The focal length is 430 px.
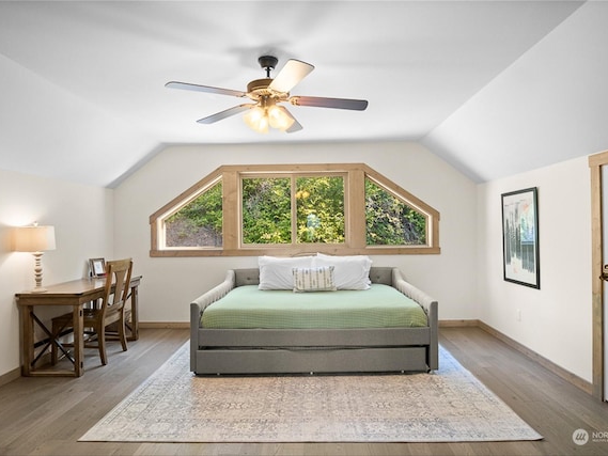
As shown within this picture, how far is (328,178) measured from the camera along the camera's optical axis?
5.87 metres

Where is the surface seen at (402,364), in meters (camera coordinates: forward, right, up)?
(3.78, 0.87, -1.21)

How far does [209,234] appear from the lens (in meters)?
5.89

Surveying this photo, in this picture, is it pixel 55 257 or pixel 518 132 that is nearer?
pixel 518 132

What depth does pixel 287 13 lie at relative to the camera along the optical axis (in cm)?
234

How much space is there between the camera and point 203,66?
3069 millimetres

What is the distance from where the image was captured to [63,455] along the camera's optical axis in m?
2.51

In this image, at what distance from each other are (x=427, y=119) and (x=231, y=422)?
3481mm

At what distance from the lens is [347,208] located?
5.80 m

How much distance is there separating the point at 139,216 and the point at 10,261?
82.7 inches

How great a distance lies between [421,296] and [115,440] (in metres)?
2.77

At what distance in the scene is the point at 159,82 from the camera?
3395 mm

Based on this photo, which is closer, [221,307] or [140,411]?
[140,411]

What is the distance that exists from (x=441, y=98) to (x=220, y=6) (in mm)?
2324

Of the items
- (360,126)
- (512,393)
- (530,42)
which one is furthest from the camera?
(360,126)

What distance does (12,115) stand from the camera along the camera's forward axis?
3283mm

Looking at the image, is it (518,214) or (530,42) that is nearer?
(530,42)

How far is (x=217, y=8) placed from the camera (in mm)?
2270

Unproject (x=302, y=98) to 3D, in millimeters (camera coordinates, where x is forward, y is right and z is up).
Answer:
(2881, -6, 869)

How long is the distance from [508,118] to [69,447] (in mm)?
4091

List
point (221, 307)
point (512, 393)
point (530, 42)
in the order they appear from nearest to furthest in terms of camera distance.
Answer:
1. point (530, 42)
2. point (512, 393)
3. point (221, 307)

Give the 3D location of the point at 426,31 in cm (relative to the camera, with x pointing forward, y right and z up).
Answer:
(255, 74, 118)

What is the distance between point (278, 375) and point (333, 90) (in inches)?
99.2
